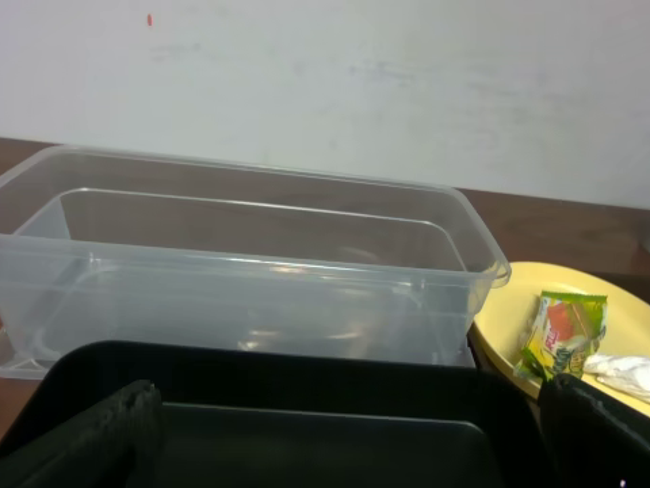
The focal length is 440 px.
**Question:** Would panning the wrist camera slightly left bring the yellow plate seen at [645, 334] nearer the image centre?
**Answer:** no

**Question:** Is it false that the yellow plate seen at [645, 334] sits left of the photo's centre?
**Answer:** yes

